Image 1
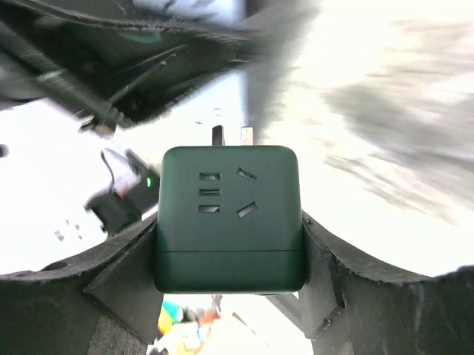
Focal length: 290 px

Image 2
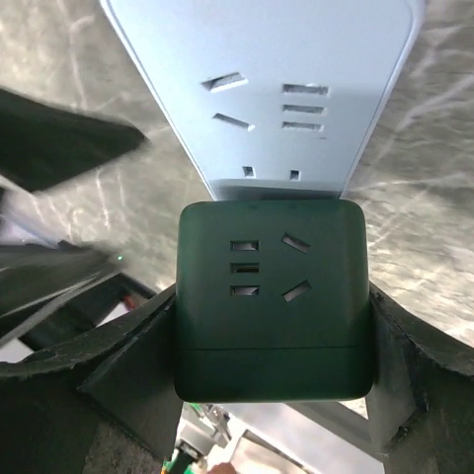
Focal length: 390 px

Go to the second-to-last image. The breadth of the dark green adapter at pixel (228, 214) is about five centimetres.
